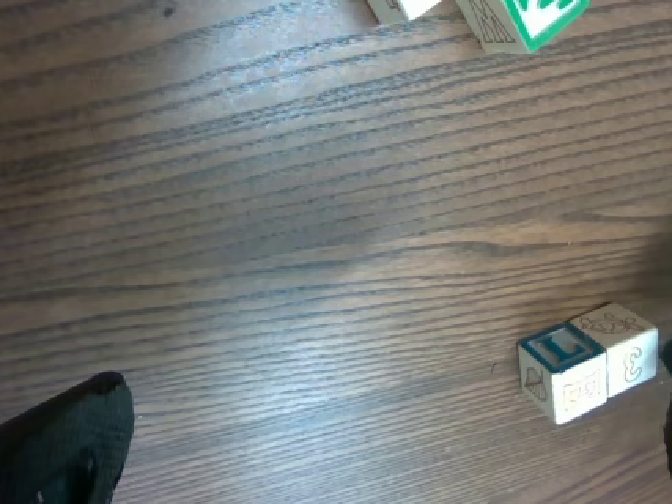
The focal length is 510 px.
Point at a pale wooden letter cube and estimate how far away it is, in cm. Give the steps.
Position in the image: (616, 328)
Endpoints: (603, 307), (642, 379)
Apparent size = sqrt((642 - 603)^2 + (379 - 307)^2) = 82 px
True size: about 3.9 cm
Distance = focal length * true size / apparent size = 510 * 3.9 / 82 = 24.3 cm
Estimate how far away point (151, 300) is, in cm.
18.5
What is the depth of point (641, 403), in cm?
30.7
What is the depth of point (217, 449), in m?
0.213
